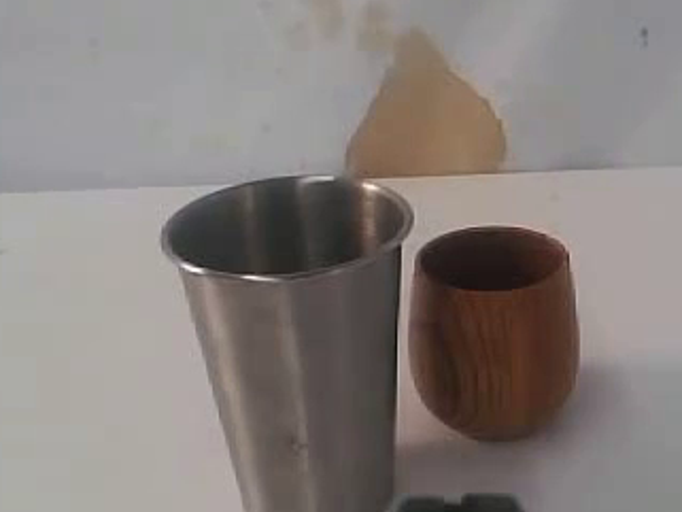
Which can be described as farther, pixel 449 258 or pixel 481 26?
pixel 481 26

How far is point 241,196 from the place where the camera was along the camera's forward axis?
402mm

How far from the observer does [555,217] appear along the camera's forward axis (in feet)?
2.205

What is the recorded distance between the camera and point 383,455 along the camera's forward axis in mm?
408

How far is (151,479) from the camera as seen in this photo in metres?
0.455

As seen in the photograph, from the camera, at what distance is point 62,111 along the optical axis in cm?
75.3

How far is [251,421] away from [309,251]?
7.6 cm

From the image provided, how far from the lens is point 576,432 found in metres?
0.460

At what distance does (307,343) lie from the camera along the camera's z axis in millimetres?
349

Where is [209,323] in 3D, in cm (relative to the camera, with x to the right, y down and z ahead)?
(-4.4, 2.3, 35.5)

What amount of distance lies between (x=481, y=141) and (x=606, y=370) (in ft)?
0.931

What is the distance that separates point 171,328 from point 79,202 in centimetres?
20.6

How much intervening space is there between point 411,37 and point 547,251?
1.012 feet

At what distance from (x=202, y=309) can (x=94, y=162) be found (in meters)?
0.447

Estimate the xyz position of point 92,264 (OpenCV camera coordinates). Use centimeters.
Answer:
(-14.9, 0.5, 65.1)

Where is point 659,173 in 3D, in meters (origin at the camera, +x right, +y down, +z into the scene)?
(0.226, -0.059, 0.728)

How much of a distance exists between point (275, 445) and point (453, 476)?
0.313 ft

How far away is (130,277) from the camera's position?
63.3 centimetres

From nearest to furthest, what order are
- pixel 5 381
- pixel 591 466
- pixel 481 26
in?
pixel 591 466 → pixel 5 381 → pixel 481 26

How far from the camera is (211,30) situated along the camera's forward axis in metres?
0.717

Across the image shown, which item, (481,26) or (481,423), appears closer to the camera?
(481,423)

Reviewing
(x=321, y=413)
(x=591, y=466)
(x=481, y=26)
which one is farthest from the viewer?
(x=481, y=26)

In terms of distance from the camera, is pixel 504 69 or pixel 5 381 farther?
pixel 504 69
